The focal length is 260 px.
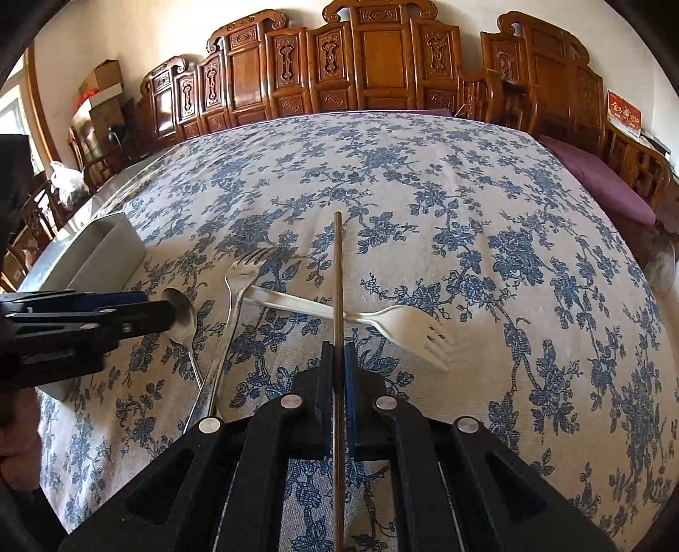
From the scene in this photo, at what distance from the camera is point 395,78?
2.817 feet

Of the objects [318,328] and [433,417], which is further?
[318,328]

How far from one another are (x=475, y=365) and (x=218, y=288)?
0.179m

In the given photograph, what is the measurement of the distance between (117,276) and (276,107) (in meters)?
1.254

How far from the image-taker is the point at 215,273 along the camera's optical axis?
195 millimetres

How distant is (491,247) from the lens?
0.584 feet

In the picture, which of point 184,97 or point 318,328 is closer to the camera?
point 318,328

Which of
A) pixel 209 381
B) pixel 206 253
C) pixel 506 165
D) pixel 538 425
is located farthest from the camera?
pixel 506 165

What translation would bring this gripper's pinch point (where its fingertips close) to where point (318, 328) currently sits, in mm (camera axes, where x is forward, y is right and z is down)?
(21, -12, -12)

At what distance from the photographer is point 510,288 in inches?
5.94

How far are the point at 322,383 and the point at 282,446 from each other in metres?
0.031

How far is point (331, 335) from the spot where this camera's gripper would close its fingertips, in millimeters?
20

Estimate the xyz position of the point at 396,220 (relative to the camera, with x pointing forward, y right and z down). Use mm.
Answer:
(211, 49, -56)

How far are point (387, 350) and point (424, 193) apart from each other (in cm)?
17.0

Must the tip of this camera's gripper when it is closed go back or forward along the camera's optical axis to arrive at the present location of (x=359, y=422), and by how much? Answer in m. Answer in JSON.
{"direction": "back", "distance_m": 0.055}

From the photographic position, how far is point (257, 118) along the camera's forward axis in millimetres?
1122

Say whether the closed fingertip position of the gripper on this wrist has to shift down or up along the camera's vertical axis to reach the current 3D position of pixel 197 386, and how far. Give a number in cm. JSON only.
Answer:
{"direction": "down", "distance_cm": 2.3}

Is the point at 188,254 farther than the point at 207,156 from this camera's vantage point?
No

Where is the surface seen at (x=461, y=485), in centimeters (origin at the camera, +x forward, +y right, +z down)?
(5.0, 3.4, 5.5)

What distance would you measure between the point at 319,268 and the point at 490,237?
14.1 cm

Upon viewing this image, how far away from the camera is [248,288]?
0.162 m

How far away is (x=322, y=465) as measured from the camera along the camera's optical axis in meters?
0.101

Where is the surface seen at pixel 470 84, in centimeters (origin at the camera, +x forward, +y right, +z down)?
(59.6, 44.7, -67.9)

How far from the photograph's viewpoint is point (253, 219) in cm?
24.0

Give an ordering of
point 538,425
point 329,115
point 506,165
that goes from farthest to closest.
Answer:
point 329,115
point 506,165
point 538,425

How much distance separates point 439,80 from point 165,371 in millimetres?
1287

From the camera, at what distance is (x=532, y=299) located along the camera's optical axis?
0.142 metres
